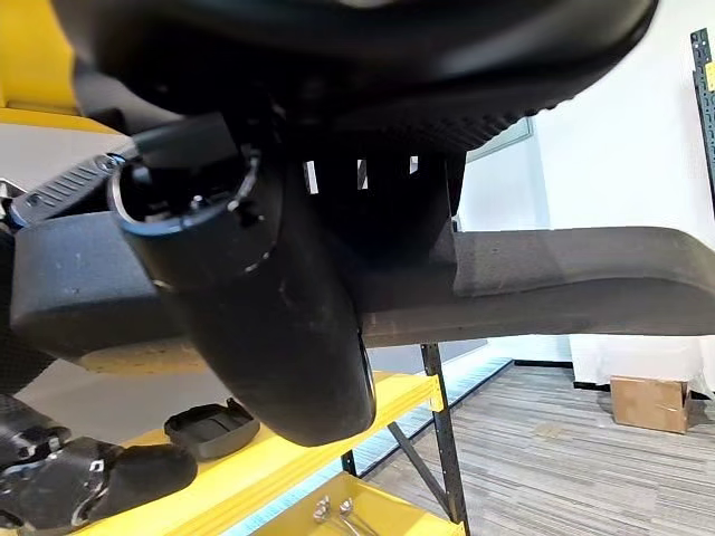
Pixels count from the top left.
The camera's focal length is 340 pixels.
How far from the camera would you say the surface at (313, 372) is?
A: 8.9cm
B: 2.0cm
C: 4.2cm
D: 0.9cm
A: 8.9cm
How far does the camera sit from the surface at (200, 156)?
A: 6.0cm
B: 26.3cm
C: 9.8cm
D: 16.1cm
A: 6.0cm
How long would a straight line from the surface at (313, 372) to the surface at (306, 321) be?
1.8cm
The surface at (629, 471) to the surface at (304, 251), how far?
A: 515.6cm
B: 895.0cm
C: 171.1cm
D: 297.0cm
C: 171.1cm
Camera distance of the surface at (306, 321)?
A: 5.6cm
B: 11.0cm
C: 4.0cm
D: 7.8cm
D: 7.8cm
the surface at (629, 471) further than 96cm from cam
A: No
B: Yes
B: Yes
